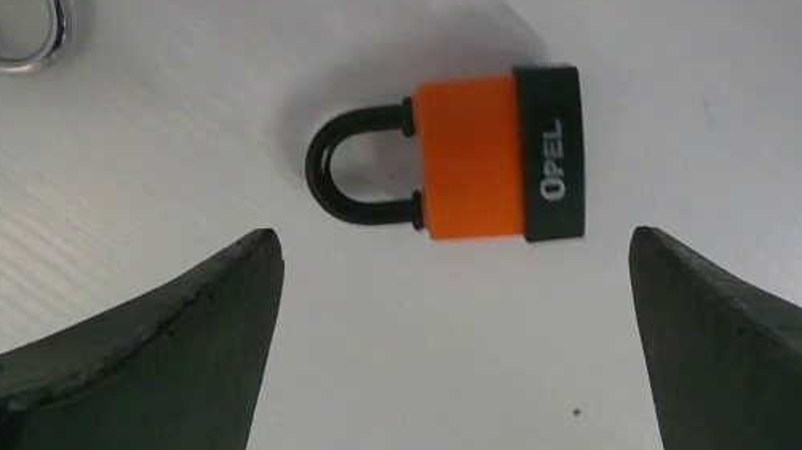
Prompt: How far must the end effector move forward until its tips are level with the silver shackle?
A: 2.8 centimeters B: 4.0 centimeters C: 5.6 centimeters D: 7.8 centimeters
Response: C

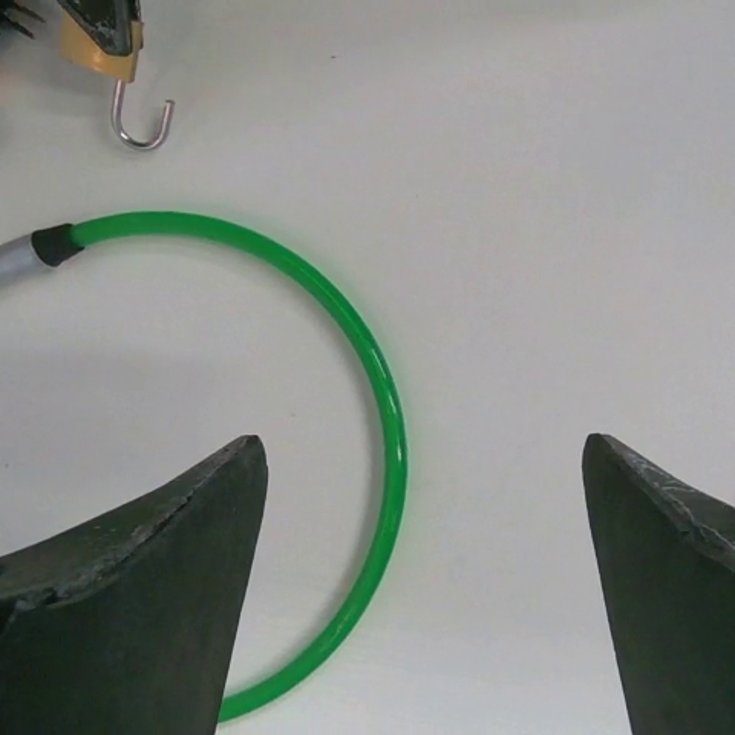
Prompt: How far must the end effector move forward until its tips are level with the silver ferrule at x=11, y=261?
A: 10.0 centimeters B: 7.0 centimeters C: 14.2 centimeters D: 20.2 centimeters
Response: D

